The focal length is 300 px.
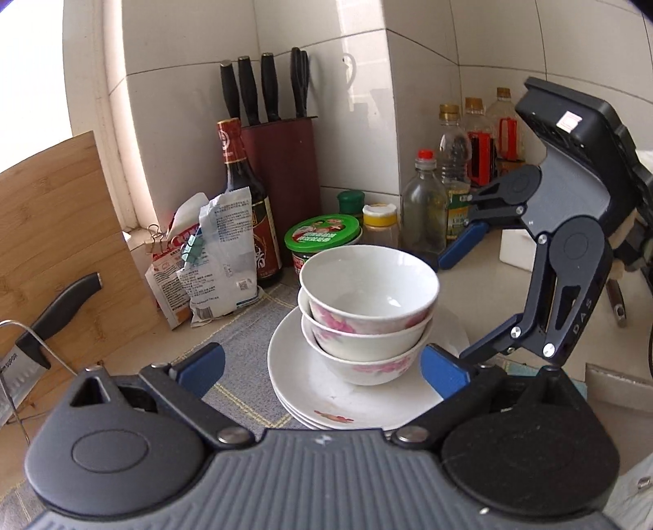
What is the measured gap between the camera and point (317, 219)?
0.447m

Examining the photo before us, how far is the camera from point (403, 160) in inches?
16.12

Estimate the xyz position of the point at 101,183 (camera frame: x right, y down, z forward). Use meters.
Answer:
(-0.254, -0.103, 0.270)

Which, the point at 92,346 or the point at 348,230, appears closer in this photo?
the point at 92,346

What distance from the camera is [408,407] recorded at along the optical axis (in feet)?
0.744

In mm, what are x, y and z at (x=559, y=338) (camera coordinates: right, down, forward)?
(121, 34, 120)

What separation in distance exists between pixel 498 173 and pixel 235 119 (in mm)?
467

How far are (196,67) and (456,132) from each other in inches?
16.44

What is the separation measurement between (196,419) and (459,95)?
0.821m

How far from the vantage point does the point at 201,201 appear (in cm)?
39.9

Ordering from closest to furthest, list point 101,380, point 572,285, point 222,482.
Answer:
point 222,482
point 101,380
point 572,285

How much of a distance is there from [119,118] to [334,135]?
347 mm

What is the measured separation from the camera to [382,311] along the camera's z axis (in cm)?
27.3

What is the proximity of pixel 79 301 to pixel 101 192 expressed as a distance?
125mm

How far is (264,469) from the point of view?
0.149 feet

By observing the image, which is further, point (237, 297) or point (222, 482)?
point (237, 297)

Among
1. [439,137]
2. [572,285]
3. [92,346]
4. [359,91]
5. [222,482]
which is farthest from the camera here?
[439,137]

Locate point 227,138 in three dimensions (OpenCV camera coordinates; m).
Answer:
(-0.124, -0.174, 0.351)

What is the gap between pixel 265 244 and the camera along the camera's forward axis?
0.417 meters

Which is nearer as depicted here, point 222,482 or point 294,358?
point 222,482

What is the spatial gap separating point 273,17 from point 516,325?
22.42 inches

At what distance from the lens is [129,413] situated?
2.23 inches

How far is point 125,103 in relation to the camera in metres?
0.314
